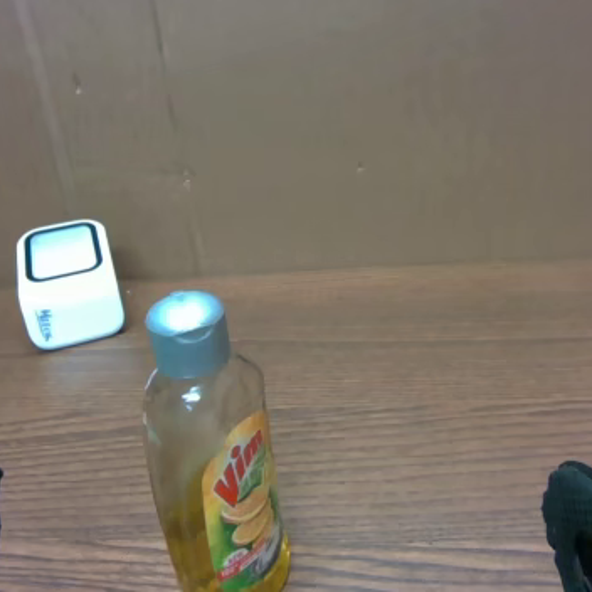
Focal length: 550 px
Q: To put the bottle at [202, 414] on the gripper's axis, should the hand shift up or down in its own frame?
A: The gripper should go down.
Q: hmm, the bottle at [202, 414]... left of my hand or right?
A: left
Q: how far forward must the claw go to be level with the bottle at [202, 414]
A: It's 0.108 m.
